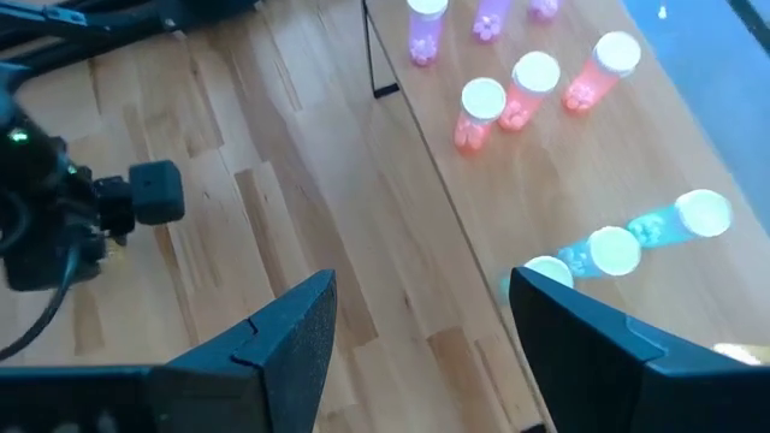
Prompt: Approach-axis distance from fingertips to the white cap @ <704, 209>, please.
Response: 0.11 meters

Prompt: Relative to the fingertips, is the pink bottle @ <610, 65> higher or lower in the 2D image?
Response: higher

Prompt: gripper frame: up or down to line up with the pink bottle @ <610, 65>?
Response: up

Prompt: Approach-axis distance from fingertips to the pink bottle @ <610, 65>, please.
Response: 0.16 meters

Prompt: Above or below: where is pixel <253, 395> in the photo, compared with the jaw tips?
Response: below

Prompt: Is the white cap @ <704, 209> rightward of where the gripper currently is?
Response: yes

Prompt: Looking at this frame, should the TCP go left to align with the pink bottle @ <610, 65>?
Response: no

